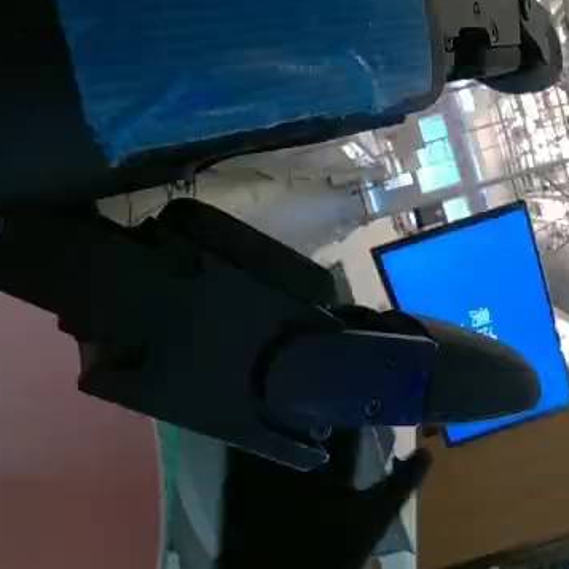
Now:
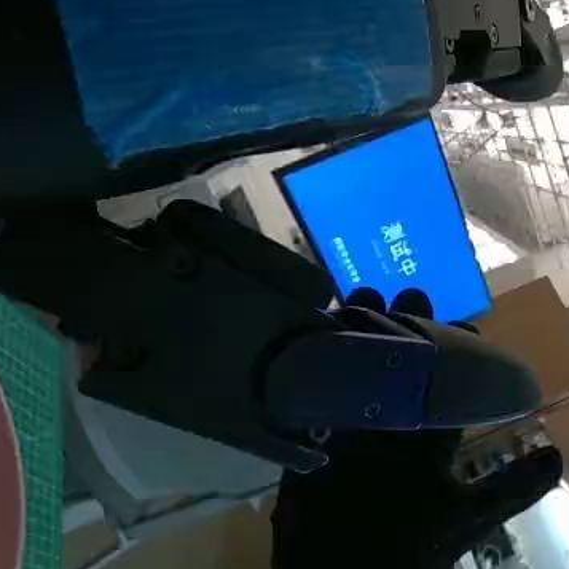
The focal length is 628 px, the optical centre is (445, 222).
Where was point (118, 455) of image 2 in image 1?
[201, 509]
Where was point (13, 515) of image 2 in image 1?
[151, 538]
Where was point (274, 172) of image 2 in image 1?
[373, 250]
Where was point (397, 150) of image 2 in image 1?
[490, 237]
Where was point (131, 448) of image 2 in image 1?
[213, 504]
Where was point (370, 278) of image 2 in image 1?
hidden
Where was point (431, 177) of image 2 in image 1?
[521, 266]
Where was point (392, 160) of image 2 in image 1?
[485, 246]
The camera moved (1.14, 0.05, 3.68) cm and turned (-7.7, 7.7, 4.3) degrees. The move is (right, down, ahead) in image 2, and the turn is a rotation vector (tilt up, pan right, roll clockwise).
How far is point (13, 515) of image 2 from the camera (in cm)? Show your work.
In image 1: (151, 538)
Lens distortion: too large to triangulate
Depth by eye ≈ 27.5 cm
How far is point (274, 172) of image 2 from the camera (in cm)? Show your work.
In image 1: (373, 250)
Lens distortion: small
With the camera's turn undone = (373, 250) rotated by (7.7, -7.7, -4.3) degrees = (284, 174)
Parallax in x = 284 - 274 = 10 px
Pixels from centre = 284 - 445 = -161 px
Depth = (focal length × move right - pixels from centre × move ahead) / parallax = (628 × 1.14 - (-161) × 3.68) / 10 = (715.92 - (-592.48)) / 10 = 1308.4 / 10 = 130.8 cm
